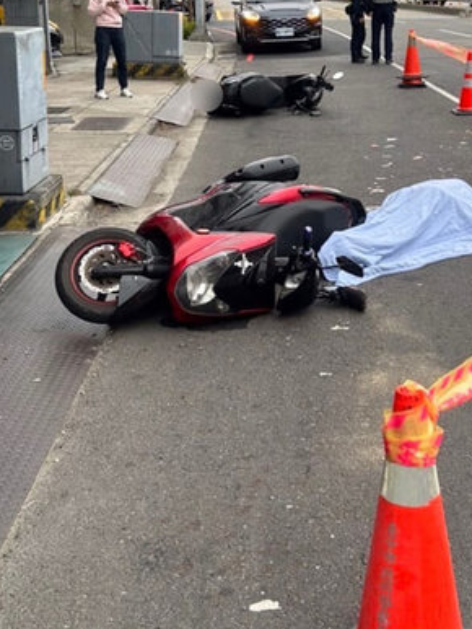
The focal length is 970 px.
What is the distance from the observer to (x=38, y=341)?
5.21m

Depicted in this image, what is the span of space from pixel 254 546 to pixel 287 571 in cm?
18

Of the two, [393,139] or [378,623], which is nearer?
[378,623]

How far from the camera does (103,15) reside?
13.1 meters

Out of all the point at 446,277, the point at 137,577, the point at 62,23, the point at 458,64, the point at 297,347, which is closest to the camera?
the point at 137,577

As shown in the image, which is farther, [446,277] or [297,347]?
[446,277]

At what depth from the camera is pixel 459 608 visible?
9.25ft

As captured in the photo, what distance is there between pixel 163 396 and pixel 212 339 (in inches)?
28.2

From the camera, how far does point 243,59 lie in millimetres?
22376

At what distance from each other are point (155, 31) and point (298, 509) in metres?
14.6

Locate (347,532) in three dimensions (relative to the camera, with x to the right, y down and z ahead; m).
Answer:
(0.38, 0.72, 3.32)

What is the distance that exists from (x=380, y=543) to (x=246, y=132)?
988cm

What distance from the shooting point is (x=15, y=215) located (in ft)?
23.3

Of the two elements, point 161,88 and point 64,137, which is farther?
point 161,88

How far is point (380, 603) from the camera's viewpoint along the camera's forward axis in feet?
8.36

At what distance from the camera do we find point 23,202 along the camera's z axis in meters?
7.08

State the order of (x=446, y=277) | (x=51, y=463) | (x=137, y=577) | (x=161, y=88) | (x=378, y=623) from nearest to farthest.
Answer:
(x=378, y=623), (x=137, y=577), (x=51, y=463), (x=446, y=277), (x=161, y=88)

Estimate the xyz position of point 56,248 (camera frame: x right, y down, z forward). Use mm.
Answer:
(-1245, -467, 6854)

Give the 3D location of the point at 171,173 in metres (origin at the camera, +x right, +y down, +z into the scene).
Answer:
(-0.64, -1.41, 9.67)

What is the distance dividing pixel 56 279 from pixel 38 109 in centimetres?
258

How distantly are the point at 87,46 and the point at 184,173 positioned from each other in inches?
679

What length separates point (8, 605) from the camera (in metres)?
3.08

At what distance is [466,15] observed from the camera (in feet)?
140
